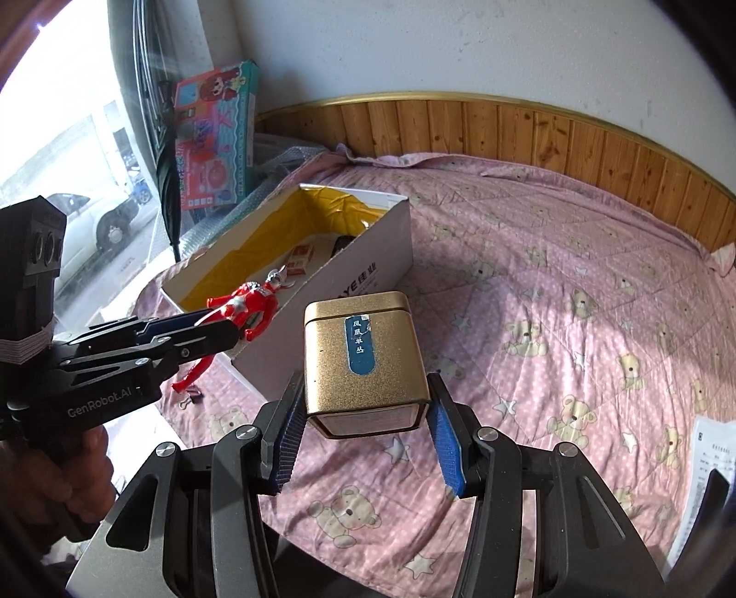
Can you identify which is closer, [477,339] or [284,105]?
[477,339]

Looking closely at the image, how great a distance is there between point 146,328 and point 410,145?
77.6 cm

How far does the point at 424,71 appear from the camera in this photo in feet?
1.717

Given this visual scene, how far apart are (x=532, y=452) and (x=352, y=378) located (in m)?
0.069

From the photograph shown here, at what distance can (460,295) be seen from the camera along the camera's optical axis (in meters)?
0.392

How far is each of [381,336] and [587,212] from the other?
688 mm

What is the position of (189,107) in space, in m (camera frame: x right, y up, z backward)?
(-0.568, 0.640, -0.620)

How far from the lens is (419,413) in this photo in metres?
0.104

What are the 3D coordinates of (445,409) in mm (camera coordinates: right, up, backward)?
(28, -36, -91)

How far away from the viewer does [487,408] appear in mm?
272

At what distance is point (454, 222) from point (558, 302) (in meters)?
0.255

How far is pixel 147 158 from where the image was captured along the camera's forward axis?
0.767 m

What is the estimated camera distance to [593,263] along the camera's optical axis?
1.235ft

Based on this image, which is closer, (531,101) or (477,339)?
(477,339)

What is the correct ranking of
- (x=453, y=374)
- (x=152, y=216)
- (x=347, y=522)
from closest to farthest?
(x=347, y=522), (x=453, y=374), (x=152, y=216)

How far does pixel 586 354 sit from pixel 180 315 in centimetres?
43.6

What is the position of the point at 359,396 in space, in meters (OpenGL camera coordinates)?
(-0.002, -0.033, -0.097)

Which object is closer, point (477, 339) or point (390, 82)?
point (477, 339)

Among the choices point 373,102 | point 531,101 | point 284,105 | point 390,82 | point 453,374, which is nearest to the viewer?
point 453,374

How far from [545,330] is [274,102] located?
1.052 m

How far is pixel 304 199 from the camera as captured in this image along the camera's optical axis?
1.617ft

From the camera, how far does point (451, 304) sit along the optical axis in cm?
38.3

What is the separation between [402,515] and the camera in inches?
8.26
